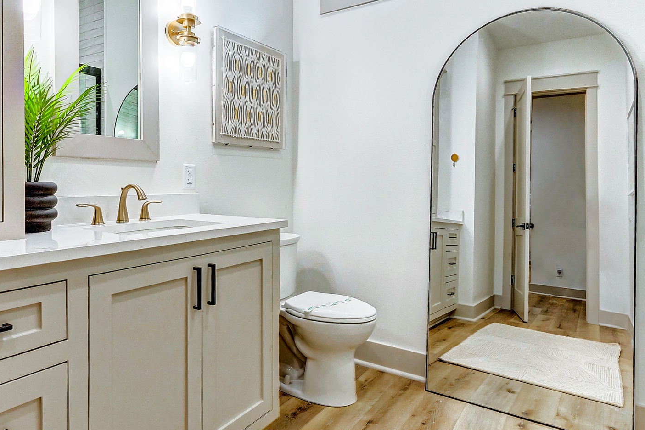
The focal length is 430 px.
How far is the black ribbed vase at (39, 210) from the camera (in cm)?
125.0
